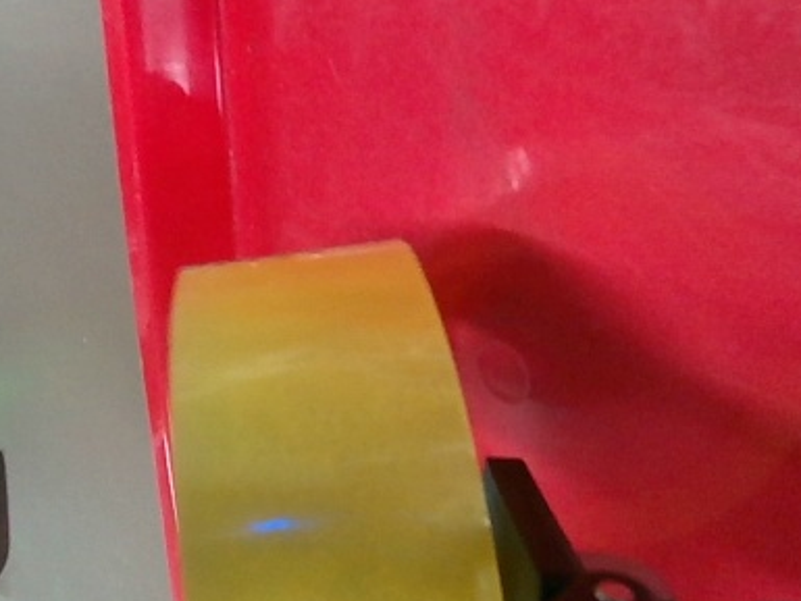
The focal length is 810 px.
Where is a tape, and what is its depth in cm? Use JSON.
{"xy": [321, 471], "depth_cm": 13.5}
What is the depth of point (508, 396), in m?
0.20
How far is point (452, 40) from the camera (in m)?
0.19
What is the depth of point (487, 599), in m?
0.13
